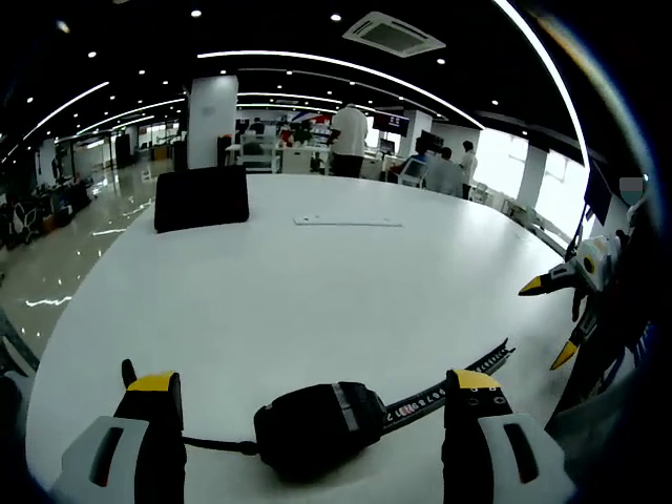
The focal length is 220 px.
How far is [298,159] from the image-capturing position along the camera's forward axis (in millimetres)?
3081

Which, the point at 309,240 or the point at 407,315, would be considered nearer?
the point at 407,315

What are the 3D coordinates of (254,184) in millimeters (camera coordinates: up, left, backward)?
(288, 247, -718)

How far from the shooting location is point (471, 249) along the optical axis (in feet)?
1.62

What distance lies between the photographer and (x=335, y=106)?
5.41 metres

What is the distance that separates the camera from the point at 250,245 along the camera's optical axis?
37.9cm

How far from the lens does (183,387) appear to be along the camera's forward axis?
0.517 ft

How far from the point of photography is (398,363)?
0.21m

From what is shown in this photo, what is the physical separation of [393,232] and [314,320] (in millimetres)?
328

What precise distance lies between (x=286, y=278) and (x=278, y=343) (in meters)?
0.11

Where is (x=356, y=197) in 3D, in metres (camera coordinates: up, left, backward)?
(0.221, -0.100, -0.692)

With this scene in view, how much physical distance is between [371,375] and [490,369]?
0.542ft

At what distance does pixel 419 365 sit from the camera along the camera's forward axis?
21.4cm

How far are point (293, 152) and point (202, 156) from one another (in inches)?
91.97

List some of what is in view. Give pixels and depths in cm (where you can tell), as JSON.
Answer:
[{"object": "table", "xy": [315, 284], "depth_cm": 31.3}, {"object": "case", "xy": [320, 425]}]

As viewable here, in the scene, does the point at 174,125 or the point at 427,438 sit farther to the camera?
the point at 174,125

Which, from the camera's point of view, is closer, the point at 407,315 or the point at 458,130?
the point at 407,315

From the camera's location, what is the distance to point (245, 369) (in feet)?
0.63
